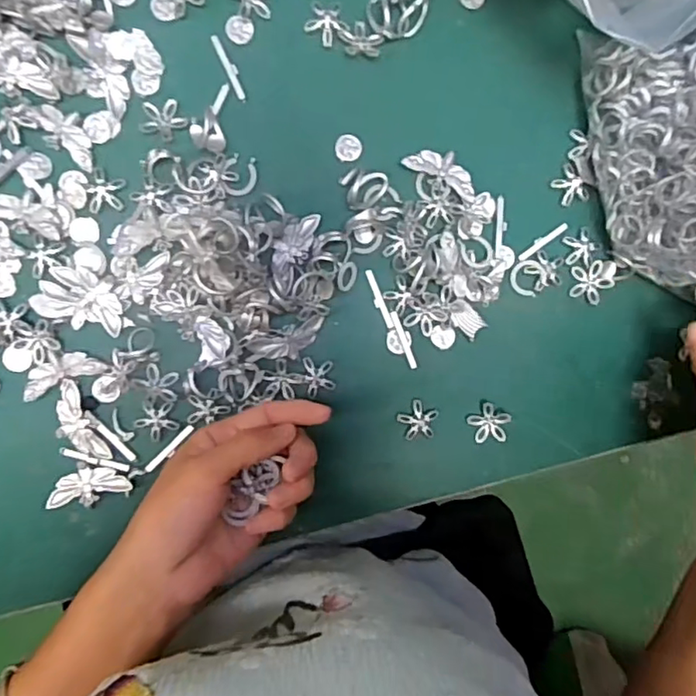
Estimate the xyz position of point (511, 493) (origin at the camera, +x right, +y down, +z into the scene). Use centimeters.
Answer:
(34.4, 30.6, 121.7)

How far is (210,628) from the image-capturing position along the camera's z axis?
0.344 metres

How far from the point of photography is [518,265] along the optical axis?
37.3cm

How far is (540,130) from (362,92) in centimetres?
11.1

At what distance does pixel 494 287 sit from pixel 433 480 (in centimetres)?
12.7

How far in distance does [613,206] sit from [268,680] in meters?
0.317

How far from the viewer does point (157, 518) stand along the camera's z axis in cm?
29.0

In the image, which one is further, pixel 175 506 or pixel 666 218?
pixel 666 218

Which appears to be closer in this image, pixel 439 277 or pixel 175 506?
pixel 175 506

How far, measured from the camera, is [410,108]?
0.368m

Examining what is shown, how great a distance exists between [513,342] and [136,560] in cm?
24.8

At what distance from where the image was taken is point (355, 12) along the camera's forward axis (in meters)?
0.363

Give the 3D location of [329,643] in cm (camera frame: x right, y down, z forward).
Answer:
(-0.7, 12.1, 23.6)

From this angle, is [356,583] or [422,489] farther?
[422,489]

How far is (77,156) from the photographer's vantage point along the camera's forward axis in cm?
35.1

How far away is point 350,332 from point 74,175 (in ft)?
0.584

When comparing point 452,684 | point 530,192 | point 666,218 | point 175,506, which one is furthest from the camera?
point 530,192

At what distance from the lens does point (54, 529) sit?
1.159 ft

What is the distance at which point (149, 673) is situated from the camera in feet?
0.774

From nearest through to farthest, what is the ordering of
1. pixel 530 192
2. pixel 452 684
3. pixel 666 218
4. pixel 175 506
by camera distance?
pixel 452 684 → pixel 175 506 → pixel 666 218 → pixel 530 192

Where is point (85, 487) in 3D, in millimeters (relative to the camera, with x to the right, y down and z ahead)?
(-151, 81, 349)

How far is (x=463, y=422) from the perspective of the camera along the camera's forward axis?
0.372 metres

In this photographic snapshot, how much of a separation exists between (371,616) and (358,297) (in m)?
0.186
